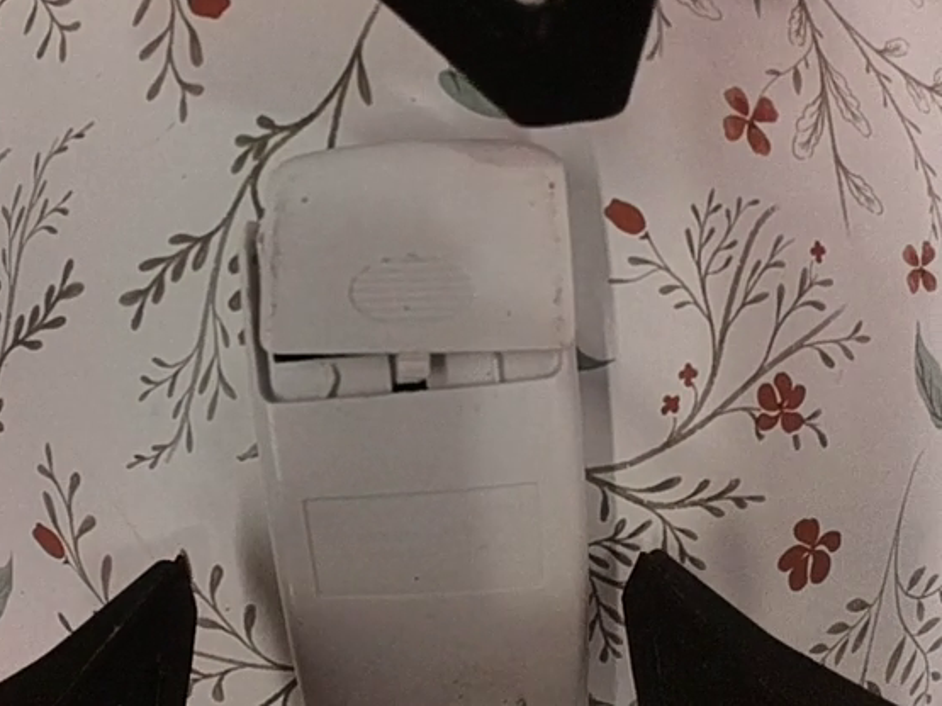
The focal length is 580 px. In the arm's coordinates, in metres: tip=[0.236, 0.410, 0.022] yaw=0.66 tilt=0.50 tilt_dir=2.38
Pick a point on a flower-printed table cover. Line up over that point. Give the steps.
Flower-printed table cover: pixel (90, 73)
Spot straight below the gripper: (408, 594)
Offset right in the picture: about -0.073 m
Offset up in the picture: about 0.108 m
Picture right, in the arm's axes = (cos(yaw), sin(yaw)) = (cos(0.66), sin(0.66)) = (0.790, 0.613)
Picture up, in the arm's axes = (-sin(yaw), cos(yaw)) = (-0.613, 0.790)
Move = offset right * picture right + offset up * picture up = -0.073 * (0.790, 0.613) + 0.108 * (-0.613, 0.790) = (-0.124, 0.041) m
Target = tip + move = (0.236, 0.410) + (-0.124, 0.041) = (0.112, 0.451) m
Distance to move = sqrt((-0.124)^2 + 0.041^2) = 0.131 m
Already lined up (within 0.02 m)? 0.131 >= 0.02, so no
